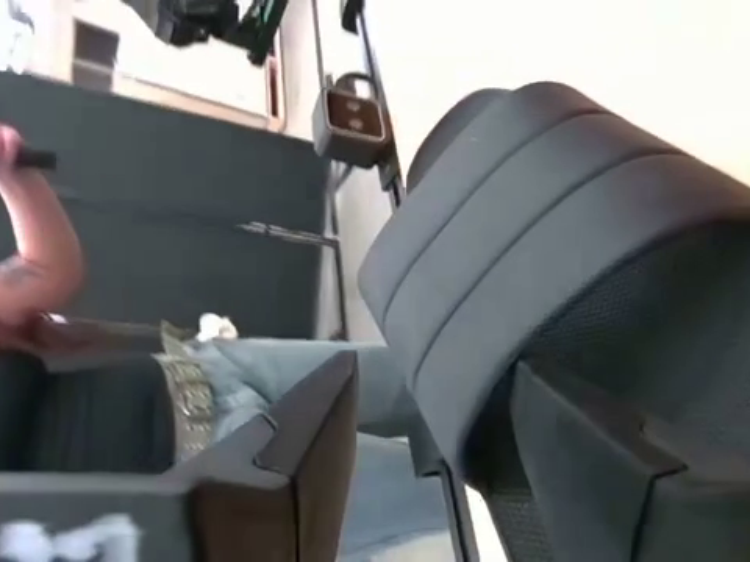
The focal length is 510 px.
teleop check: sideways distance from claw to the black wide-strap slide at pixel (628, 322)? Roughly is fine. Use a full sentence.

To be in line with the black wide-strap slide at pixel (628, 322), the fingertips should slide 0.05 m to the right.

